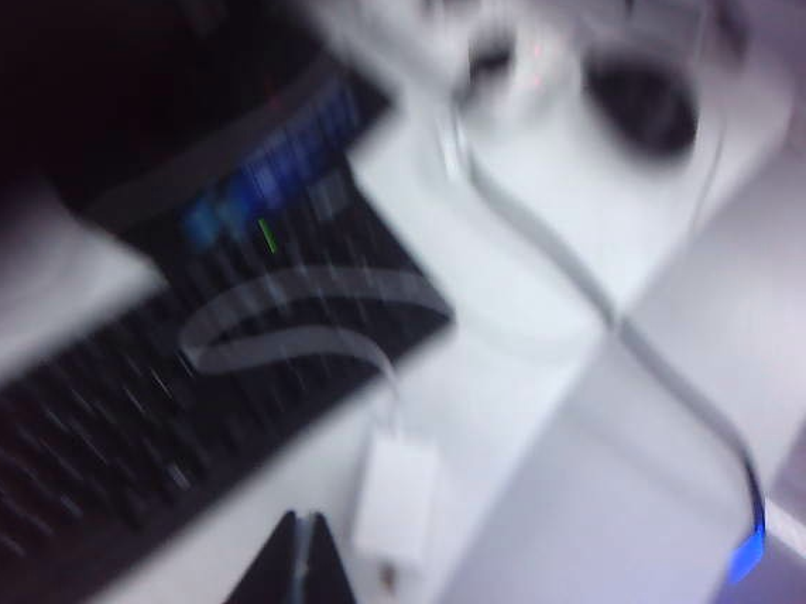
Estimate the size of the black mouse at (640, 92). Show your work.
Actual span ≈ 7.4 cm
Opposite edges: (640, 57), (640, 150)
Apparent span = 150 − 57 = 93 px
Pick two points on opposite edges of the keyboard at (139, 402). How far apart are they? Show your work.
Actual span ≈ 13.5 cm
Opposite edges: (90, 335), (211, 501)
Apparent span = √((211 − 90)² + (501 − 335)²) = 205 px
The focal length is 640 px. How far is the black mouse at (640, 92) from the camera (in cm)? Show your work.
Depth = focal length × actual span / apparent span = 640 × 7.4 / 93 = 50.9 cm
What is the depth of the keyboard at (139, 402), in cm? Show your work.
Depth = focal length × actual span / apparent span = 640 × 13.5 / 205 = 42.1 cm
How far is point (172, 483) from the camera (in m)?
0.390
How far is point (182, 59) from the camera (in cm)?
54.0
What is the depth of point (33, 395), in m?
0.409
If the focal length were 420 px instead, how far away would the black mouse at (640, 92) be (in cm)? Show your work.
Depth = focal length × actual span / apparent span = 420 × 7.4 / 93 = 33.4 cm
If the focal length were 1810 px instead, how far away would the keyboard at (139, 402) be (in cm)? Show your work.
Depth = focal length × actual span / apparent span = 1810 × 13.5 / 205 = 119.2 cm
